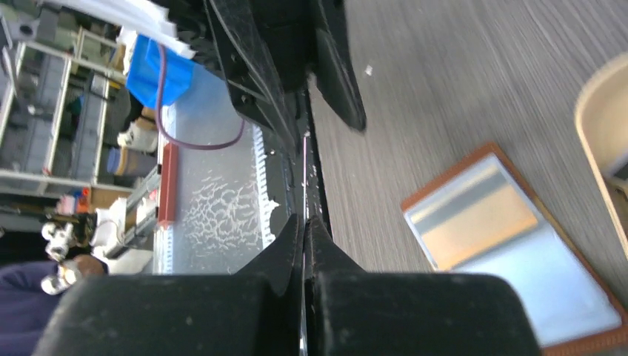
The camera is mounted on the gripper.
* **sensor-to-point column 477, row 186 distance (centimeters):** 26.0
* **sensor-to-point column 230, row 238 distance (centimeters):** 54.6
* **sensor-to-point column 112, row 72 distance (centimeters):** 347.3
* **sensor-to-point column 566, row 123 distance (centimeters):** 23.7
